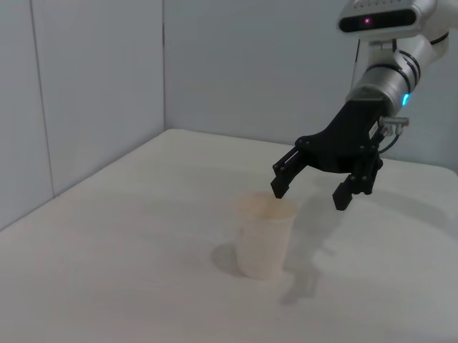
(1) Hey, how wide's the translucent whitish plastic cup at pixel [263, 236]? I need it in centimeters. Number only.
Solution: 5.6
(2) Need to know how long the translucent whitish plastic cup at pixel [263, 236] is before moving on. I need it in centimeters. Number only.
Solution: 9.8
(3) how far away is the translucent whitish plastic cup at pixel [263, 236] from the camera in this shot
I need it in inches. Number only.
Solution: 18.2
